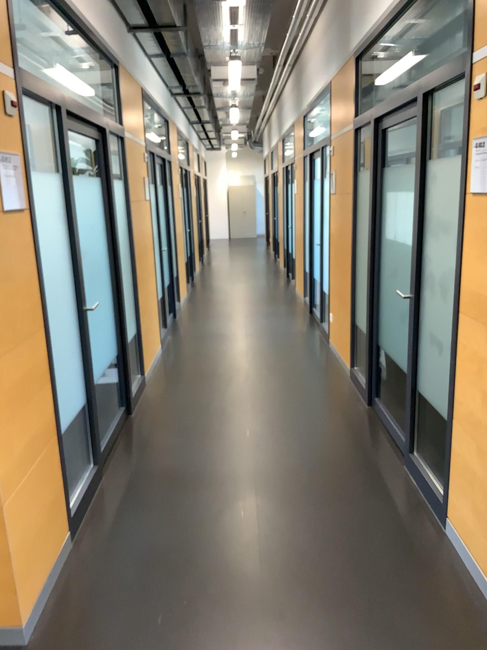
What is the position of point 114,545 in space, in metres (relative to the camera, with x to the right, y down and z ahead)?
(-0.61, 1.08, 2.58)

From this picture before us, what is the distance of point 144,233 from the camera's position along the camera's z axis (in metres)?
4.69

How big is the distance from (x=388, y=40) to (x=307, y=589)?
10.3 feet

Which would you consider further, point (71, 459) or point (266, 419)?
point (266, 419)

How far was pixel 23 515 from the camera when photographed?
2.08 meters

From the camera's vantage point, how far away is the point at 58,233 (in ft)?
8.93

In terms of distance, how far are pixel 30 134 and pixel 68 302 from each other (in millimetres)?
813

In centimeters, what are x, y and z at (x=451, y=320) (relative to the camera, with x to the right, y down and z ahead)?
(91, 1, 237)

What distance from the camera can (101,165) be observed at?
12.0ft

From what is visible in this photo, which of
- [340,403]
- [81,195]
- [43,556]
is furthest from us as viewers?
[340,403]

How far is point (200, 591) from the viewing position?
225 cm

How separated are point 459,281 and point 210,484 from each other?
1747mm

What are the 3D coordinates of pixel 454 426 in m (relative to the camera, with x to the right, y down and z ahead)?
(0.94, 0.48, 2.41)

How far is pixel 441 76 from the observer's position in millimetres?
2379

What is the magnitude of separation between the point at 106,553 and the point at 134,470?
0.77 m

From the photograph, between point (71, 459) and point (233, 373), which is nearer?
point (71, 459)

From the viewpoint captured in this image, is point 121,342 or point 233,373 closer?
point 121,342

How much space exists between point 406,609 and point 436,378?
1015 millimetres

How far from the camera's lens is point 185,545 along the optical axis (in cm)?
256

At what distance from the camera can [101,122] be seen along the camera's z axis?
3.44 metres

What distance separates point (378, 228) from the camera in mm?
3805

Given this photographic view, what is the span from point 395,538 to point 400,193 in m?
1.90

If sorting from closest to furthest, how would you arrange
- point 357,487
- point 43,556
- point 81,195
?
point 43,556
point 357,487
point 81,195
